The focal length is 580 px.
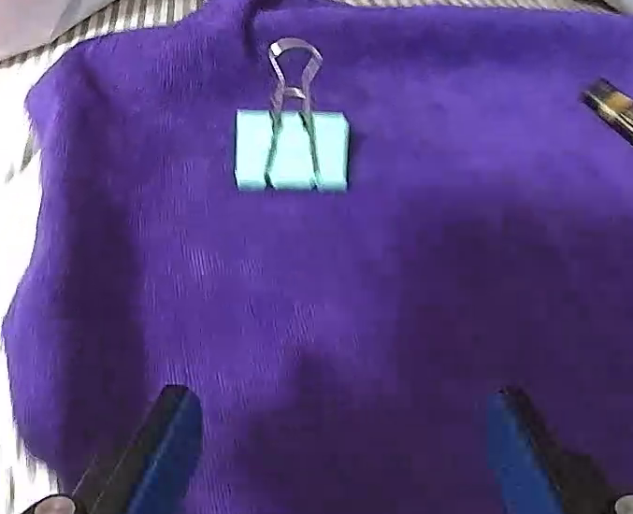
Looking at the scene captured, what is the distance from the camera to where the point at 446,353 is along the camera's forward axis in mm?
190

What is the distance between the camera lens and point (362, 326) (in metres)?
0.193

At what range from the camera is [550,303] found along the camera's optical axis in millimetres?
202

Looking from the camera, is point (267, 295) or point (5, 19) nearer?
point (267, 295)

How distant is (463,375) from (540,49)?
17.1 cm

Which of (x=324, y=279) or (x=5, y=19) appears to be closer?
(x=324, y=279)

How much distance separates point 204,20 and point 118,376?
14.5 cm

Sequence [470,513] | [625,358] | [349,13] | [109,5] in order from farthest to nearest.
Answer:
[109,5] > [349,13] > [625,358] > [470,513]

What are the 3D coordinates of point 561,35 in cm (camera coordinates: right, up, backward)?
(12.2, 11.2, -25.4)

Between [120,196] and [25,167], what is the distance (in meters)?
0.060

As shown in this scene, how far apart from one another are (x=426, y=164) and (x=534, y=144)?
0.056 meters

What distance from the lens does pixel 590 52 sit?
10.28 inches

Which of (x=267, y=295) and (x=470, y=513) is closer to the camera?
(x=470, y=513)

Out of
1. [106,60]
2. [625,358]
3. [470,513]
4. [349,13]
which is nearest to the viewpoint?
[470,513]

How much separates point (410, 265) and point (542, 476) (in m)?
0.130

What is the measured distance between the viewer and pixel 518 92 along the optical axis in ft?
0.853

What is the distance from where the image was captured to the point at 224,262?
0.665 ft

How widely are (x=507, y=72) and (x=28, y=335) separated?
0.775 ft

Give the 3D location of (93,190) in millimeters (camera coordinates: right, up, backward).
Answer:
(-80, 24, -194)

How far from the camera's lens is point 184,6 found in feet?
0.948

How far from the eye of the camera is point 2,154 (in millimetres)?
229

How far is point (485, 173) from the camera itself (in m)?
0.232

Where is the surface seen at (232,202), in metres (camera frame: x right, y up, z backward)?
(-0.032, 0.021, -0.216)
